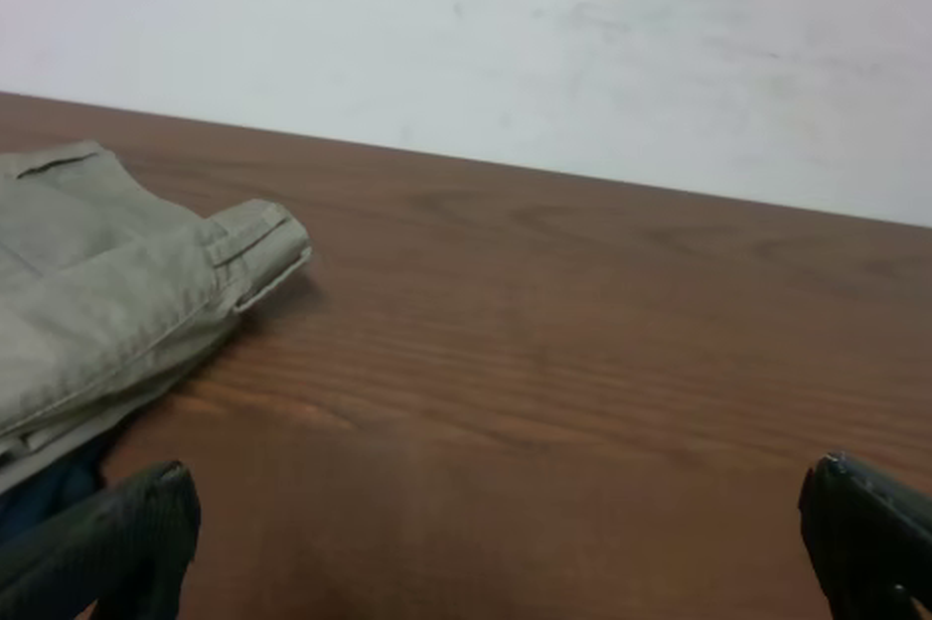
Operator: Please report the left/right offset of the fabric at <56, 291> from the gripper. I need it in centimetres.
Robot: Roughly 18.1cm to the left for the fabric at <56, 291>.
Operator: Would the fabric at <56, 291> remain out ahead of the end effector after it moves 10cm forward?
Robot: Yes.
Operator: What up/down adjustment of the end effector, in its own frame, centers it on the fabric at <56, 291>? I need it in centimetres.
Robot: The up/down offset of the fabric at <56, 291> from the tool axis, in the gripper's own frame, is 5.2cm down.
